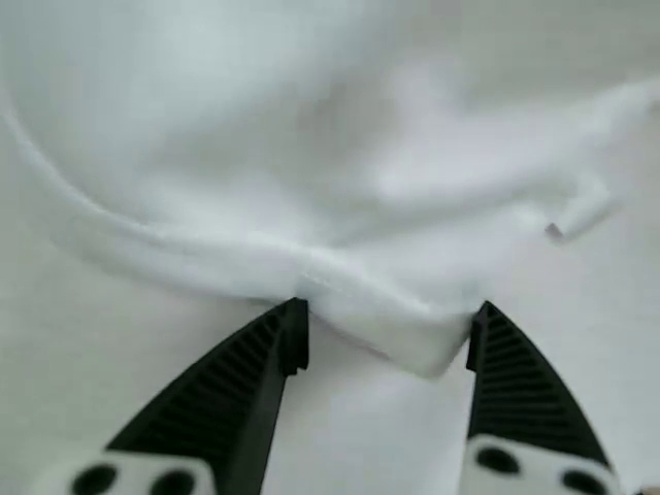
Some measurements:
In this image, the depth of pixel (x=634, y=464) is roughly 15cm.
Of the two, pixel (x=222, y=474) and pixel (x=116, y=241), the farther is pixel (x=116, y=241).
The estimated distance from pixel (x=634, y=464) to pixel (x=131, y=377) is 16cm.
